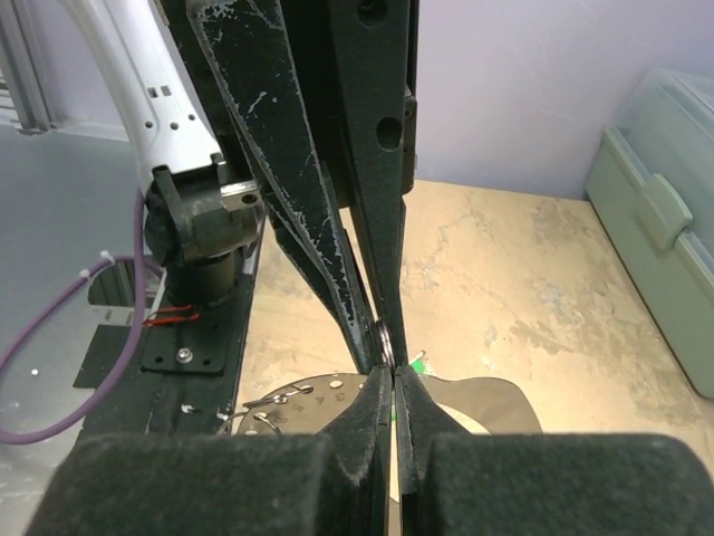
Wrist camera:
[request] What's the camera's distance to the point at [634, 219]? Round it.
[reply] approximately 62 centimeters
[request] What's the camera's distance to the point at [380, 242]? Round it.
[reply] approximately 15 centimeters
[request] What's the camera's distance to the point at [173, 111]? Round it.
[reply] approximately 40 centimeters
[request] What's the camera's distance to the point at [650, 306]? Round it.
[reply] approximately 58 centimeters
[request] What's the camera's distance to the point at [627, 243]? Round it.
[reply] approximately 64 centimeters
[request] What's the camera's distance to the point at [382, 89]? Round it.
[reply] approximately 13 centimeters
